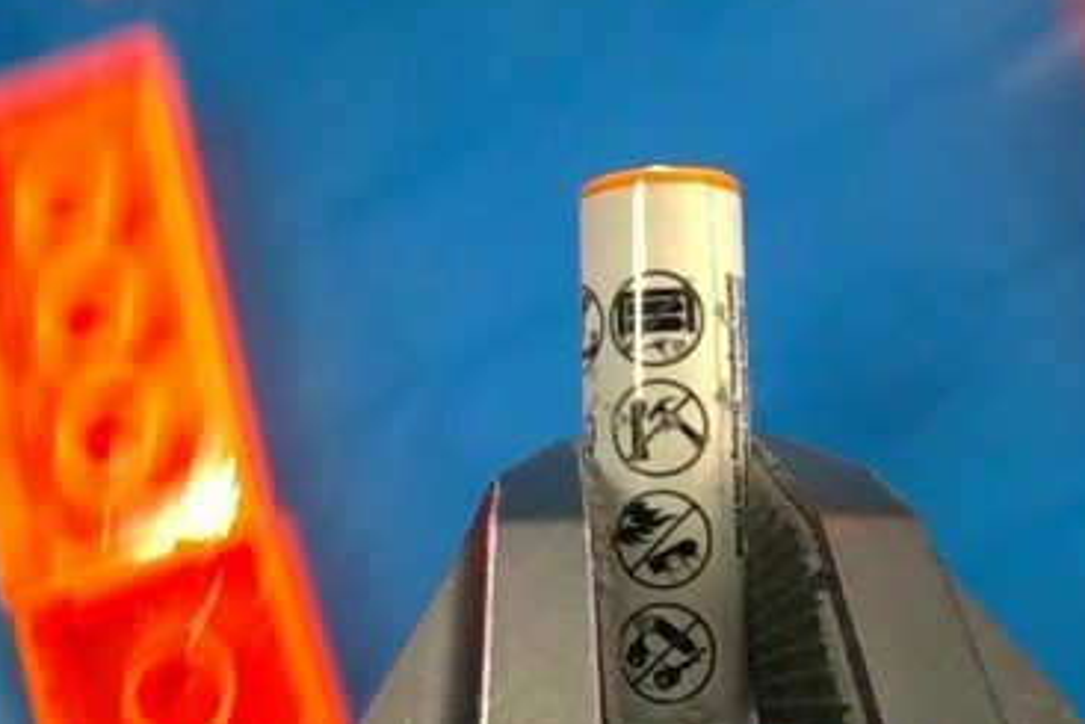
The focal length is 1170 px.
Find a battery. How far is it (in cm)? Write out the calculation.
Pixel: (660, 231)
Edge pixels: (593, 467), (744, 463)
Apparent size = √((744 - 593)² + (467 - 463)²) = 151 px
Physical size ≈ 1.2 cm
Distance = focal length · physical size / apparent size = 1170 · 1.2 / 151 = 9.3 cm
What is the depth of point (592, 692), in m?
0.066
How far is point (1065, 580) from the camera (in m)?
0.127
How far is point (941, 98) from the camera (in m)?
0.142
